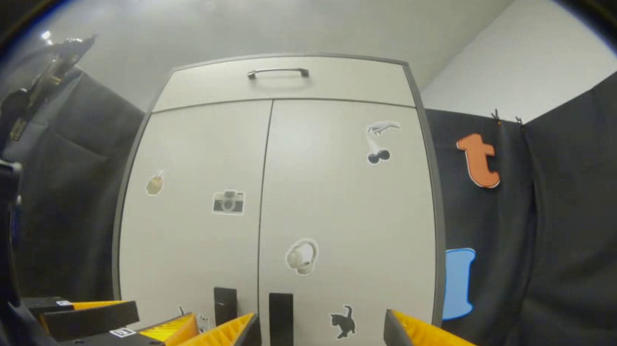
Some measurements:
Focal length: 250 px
> From the surface at (153, 127), how far is the surface at (412, 172)?
463 millimeters
> Depth of the surface at (412, 172) from the viewer?
334 millimeters
> Determine whether the surface at (290, 94) is positioned at a distance of less than 200 millimeters from the camera. Reply YES or NO.
NO
> What's the depth of the surface at (153, 127) in this frame?
381 millimeters
